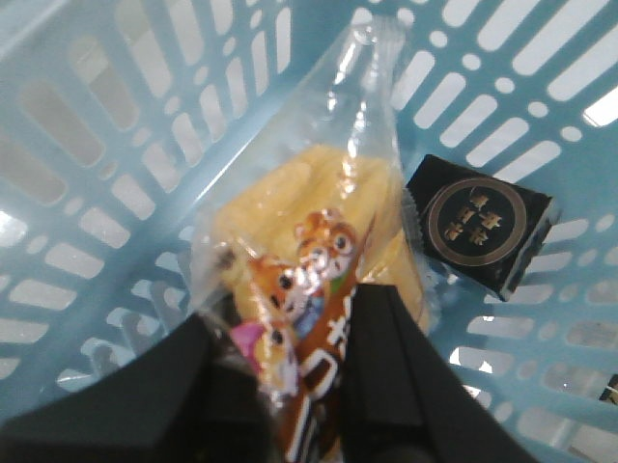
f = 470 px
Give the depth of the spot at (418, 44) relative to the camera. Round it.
0.24 m
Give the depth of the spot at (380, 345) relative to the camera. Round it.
0.09 m
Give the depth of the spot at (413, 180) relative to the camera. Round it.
0.27 m
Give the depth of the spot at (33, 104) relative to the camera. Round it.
0.14 m
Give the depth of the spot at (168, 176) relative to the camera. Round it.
0.25 m
